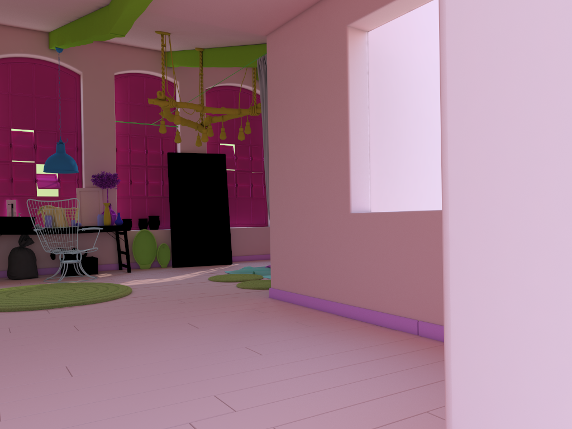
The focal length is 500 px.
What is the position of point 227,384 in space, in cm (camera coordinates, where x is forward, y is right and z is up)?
(268, -32, -88)

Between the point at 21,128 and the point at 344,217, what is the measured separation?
6599mm

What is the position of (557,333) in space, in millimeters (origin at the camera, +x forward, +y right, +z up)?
(574, 314, -131)

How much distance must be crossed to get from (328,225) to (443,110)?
3.93 m

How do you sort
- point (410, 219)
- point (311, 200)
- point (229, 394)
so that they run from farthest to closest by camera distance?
point (311, 200) → point (410, 219) → point (229, 394)

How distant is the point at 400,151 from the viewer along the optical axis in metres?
4.78

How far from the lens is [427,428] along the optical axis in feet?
6.82

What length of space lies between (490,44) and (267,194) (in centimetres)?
500

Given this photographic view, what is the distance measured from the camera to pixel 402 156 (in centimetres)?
479

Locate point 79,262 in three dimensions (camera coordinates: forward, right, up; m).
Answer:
(7.61, -3.18, -0.65)

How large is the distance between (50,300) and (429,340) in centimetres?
392

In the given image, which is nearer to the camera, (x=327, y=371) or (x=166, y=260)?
(x=327, y=371)

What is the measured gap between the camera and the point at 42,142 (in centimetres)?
859

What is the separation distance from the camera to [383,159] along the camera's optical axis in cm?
466

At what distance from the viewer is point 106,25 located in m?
4.76

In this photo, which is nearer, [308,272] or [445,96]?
[445,96]

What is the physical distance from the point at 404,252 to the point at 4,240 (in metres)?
6.98

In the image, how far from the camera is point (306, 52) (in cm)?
488

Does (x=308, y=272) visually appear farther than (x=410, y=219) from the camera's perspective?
Yes

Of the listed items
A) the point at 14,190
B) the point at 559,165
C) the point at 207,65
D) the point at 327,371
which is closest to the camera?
the point at 559,165

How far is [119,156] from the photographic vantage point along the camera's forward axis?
365 inches

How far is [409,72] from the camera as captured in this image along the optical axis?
4846 mm

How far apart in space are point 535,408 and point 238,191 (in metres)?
10.1
